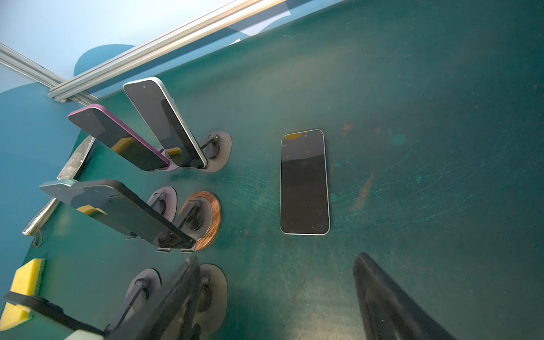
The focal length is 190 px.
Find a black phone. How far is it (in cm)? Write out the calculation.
Pixel: (305, 218)
Opposite edges: (305, 131), (305, 234)
Size in the image = 234 - 131 = 103 px
Physical size ~ 14.9 cm
Distance = focal length * physical size / size in the image = 190 * 14.9 / 103 = 27.5 cm
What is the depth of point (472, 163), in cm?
22.3
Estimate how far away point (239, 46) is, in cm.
48.1
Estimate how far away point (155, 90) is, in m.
0.251
